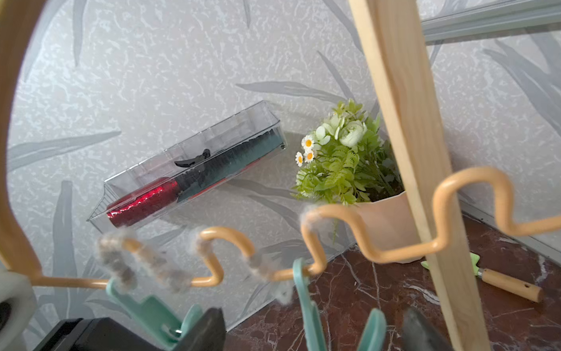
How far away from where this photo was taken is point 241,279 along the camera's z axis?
2.321ft

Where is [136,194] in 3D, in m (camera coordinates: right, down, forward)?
(-0.243, 0.029, 0.492)

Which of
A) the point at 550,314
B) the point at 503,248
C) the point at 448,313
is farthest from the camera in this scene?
the point at 503,248

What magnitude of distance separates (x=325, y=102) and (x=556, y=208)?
46.1cm

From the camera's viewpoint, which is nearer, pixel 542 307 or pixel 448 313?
pixel 448 313

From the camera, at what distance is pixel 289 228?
0.692 metres

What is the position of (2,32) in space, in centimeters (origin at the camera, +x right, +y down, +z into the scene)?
(-9.6, -4.7, 10.3)

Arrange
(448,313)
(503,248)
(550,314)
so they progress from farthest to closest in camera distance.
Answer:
(503,248) > (550,314) > (448,313)

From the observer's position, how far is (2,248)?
13.7cm

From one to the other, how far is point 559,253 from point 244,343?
632 millimetres

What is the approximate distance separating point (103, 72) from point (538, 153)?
75.1 centimetres

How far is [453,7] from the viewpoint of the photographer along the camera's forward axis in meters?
0.398

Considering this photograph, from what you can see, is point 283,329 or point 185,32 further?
point 283,329

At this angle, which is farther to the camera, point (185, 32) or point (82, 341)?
point (185, 32)

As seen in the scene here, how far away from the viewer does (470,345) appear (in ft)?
0.580

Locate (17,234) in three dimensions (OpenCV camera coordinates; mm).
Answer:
(-123, 26, 142)

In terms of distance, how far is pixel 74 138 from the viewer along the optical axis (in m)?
0.542

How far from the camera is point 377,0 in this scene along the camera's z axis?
0.097 meters

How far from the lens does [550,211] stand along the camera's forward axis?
1.356 feet

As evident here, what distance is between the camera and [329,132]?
447 mm

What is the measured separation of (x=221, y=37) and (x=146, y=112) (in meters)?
0.198

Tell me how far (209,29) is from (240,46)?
0.204 feet

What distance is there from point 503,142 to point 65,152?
2.629 ft
